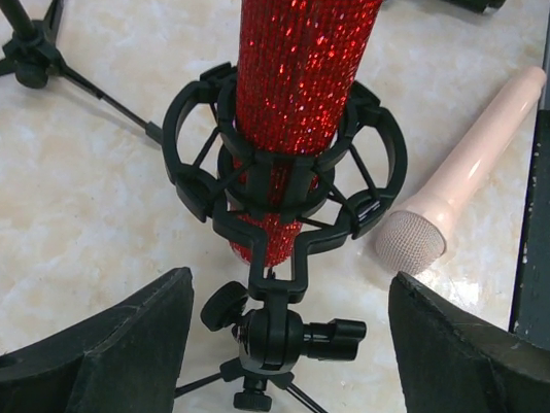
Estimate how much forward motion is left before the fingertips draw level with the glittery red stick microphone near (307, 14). About 3.6 cm
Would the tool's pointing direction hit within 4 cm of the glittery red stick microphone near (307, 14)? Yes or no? No
